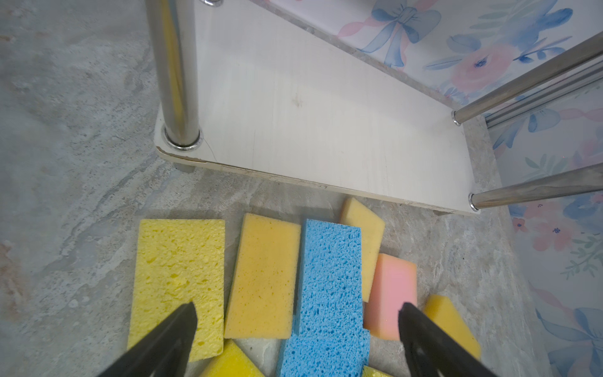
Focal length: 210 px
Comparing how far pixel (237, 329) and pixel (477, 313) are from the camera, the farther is pixel (477, 313).
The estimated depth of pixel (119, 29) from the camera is 242 millimeters.
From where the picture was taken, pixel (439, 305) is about 339 millimeters away.
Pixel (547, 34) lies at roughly 449 millimeters from the camera.
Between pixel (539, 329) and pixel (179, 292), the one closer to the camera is pixel (179, 292).
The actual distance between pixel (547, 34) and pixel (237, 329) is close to 775 millimeters.
